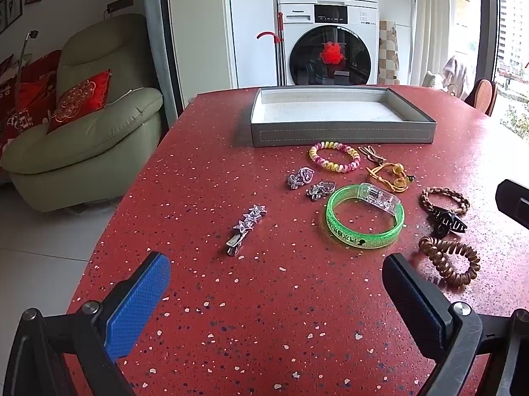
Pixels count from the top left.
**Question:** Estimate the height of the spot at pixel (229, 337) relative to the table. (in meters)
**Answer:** Around 0.000 m.

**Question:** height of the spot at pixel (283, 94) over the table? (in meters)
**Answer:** Around 0.021 m.

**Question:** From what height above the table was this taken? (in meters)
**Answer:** Around 0.167 m.

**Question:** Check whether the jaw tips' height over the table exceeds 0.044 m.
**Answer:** Yes.

